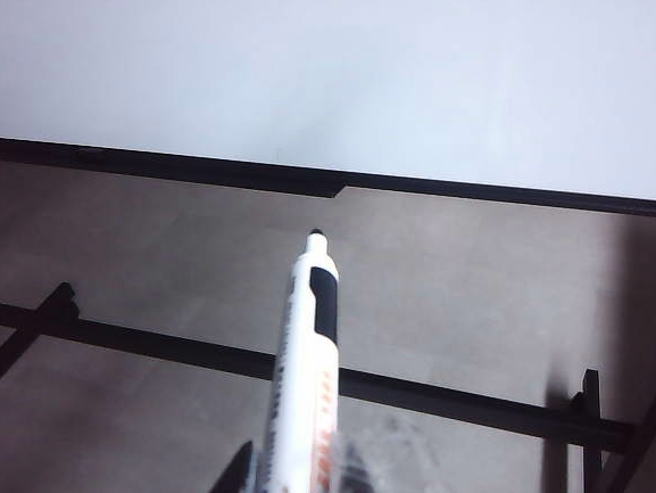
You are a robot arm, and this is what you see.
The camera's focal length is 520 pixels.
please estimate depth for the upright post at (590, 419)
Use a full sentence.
The camera's distance to the upright post at (590, 419) comes out to 647 millimeters.
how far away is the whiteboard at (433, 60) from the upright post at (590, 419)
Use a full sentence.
distance from the upright post at (590, 419) to the whiteboard at (433, 60) is roughly 507 millimeters
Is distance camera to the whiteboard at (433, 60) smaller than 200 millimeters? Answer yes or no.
No
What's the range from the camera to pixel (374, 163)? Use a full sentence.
From the look of it, pixel (374, 163) is 474 millimeters from the camera.
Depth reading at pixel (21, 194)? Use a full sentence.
Along the camera's viewing axis, pixel (21, 194) is 2029 millimeters out.
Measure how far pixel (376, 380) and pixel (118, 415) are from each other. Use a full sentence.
As the crow flies, pixel (376, 380) to pixel (118, 415) is 750 millimeters.
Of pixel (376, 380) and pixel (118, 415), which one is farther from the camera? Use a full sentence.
Between pixel (118, 415) and pixel (376, 380), the more distant from the lens is pixel (118, 415).
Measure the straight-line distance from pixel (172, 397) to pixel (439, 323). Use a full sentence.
The actual distance between pixel (172, 397) and pixel (439, 323) is close to 667 millimeters.
